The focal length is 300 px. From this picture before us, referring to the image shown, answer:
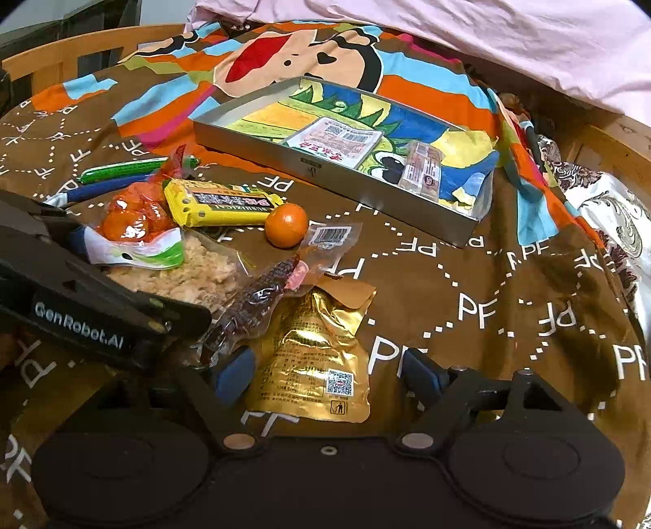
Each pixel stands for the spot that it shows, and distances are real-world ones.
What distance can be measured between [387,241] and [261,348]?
13.5 centimetres

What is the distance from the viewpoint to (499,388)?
3.02 inches

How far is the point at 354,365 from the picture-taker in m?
0.151

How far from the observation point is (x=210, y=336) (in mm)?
152

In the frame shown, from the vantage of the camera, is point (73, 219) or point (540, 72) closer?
point (73, 219)

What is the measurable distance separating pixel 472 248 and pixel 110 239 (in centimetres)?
28.8

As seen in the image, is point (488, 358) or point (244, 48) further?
point (244, 48)

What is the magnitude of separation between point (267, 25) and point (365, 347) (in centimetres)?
82.2

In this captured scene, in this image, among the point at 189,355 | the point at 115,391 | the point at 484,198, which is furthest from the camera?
the point at 484,198

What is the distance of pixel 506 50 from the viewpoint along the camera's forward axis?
0.427m

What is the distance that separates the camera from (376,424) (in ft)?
0.422

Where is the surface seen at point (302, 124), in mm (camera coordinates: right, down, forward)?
(-38, -223, 393)

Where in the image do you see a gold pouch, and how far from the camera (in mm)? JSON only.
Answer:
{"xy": [313, 354], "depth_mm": 149}

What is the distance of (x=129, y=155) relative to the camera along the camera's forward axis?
278 millimetres

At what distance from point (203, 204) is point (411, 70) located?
513 mm

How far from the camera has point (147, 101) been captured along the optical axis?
1.090 feet

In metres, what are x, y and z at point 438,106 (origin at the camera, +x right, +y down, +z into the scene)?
(0.193, -0.304, 0.445)

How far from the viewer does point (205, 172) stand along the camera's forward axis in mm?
290
